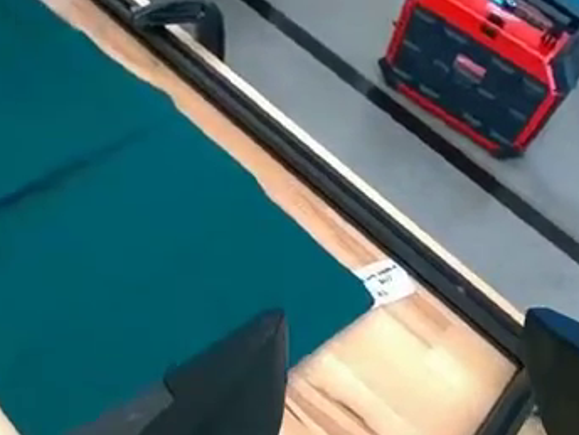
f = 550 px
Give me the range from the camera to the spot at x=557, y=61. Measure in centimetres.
Approximately 138.8 centimetres.

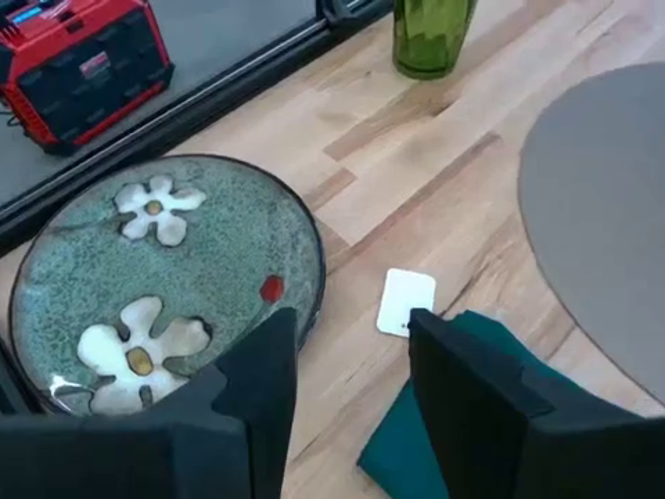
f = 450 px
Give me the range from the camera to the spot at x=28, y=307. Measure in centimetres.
Approximately 28.3 centimetres.

